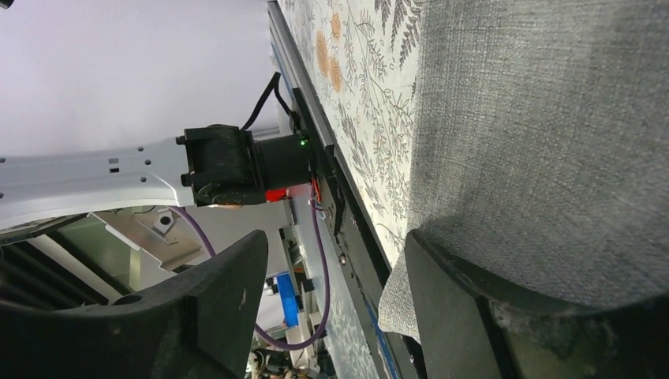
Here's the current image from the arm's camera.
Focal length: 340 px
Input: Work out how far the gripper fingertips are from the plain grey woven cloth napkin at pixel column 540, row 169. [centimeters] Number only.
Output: 8.2
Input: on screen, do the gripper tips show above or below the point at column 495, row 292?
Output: above
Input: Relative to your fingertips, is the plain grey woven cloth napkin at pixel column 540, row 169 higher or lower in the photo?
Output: higher
